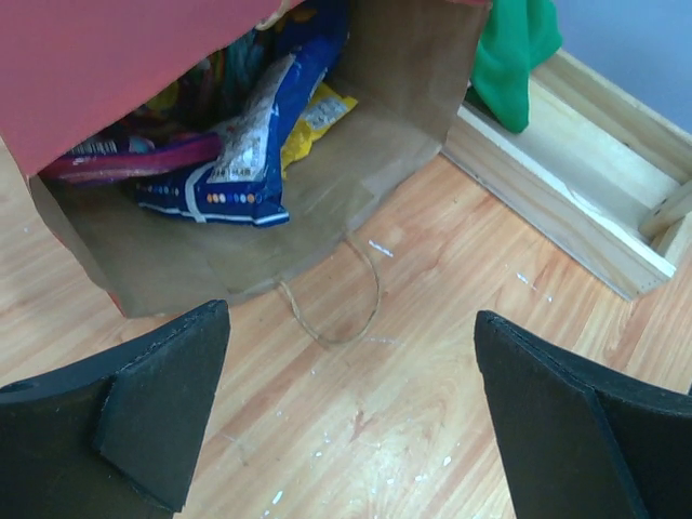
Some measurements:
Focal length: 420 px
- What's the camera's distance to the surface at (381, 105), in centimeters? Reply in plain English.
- From the viewpoint of this photo, the surface at (381, 105) is 41.1 centimeters away.
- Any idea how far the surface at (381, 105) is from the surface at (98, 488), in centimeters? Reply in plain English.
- Going straight from the surface at (381, 105) to the surface at (98, 488) covers 39.4 centimeters.
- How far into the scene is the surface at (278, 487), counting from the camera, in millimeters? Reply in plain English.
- The camera sees the surface at (278, 487) at a depth of 284 millimeters.
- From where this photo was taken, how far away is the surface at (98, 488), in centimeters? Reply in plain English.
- The surface at (98, 488) is at a depth of 7.7 centimeters.
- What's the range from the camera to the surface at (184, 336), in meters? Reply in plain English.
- Seen from the camera, the surface at (184, 336) lies at a depth of 0.111 meters.
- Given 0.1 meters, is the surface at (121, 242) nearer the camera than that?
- nope
